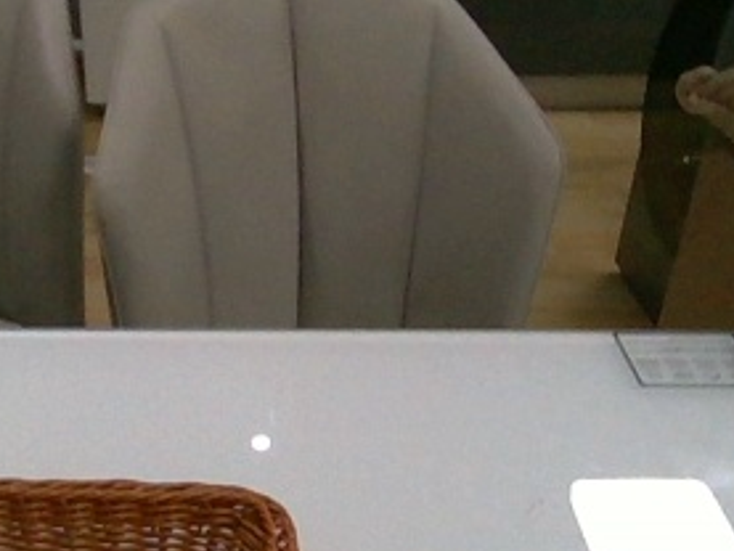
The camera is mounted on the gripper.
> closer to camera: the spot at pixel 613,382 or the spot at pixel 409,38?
spot at pixel 613,382
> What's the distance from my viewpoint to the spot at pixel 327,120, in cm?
106.7
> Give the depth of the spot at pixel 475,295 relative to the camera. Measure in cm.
109.7
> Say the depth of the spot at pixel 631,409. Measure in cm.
76.6
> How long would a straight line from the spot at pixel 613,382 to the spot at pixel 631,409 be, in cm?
3.1
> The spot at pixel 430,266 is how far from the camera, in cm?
110.6
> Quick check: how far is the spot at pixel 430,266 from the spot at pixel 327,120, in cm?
18.1
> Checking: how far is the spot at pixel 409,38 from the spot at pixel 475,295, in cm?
26.0
